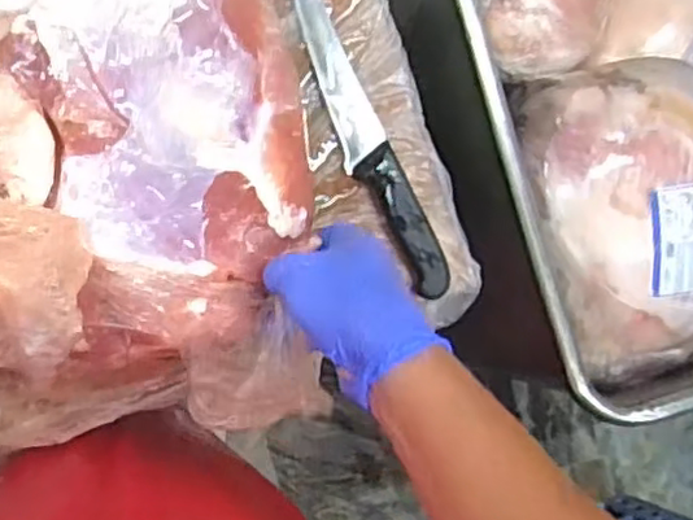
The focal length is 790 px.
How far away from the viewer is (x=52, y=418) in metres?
0.61

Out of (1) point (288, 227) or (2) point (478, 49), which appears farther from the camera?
(2) point (478, 49)

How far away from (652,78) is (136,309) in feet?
2.03

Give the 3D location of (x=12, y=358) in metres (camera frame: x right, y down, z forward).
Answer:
(-0.214, 0.063, 0.475)

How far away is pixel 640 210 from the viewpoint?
0.82m

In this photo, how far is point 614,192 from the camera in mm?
823

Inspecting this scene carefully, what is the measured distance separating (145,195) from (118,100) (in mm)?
61

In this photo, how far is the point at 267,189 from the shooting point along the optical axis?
503 mm

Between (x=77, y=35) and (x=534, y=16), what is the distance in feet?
1.55

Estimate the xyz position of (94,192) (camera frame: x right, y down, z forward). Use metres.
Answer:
(-0.161, -0.043, 0.482)

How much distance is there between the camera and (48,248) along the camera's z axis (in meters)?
0.44

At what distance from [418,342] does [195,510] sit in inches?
8.35

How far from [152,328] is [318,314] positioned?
0.11 meters

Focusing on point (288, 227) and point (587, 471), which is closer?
point (288, 227)

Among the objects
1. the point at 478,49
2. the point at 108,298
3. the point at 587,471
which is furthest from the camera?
the point at 587,471

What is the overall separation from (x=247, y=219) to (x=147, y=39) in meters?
0.13

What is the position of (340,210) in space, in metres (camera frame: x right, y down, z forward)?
(-0.010, -0.042, 0.695)

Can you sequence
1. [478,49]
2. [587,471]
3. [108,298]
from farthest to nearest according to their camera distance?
[587,471]
[478,49]
[108,298]

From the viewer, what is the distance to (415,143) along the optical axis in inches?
27.83

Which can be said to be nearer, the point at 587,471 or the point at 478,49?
the point at 478,49

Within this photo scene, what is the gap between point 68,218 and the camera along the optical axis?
458 mm

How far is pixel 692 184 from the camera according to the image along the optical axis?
0.84m

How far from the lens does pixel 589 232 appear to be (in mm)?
827
